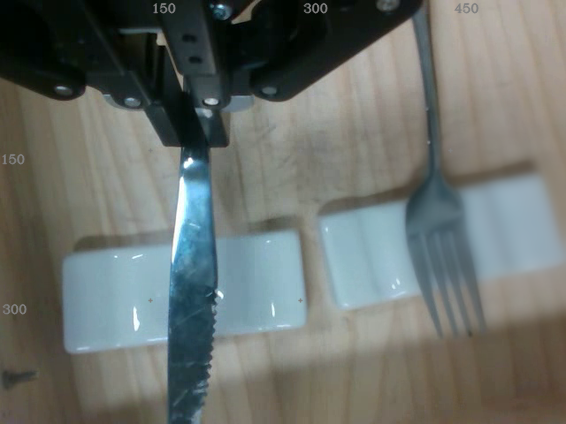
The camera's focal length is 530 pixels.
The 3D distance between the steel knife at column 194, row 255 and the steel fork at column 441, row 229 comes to 0.122 m.
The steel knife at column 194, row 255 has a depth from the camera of 0.176 m.
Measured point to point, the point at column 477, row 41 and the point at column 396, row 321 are 0.143 m apart.
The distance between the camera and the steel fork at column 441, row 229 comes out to 0.244 m.
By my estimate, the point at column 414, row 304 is 0.266 m from the camera.
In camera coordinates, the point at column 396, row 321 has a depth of 0.266 m.
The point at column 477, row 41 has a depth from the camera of 0.264 m.
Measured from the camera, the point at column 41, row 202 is 0.255 m away.
